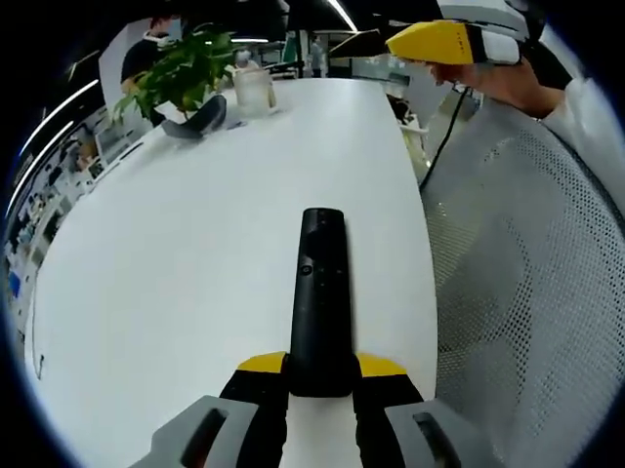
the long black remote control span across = 3.5 cm
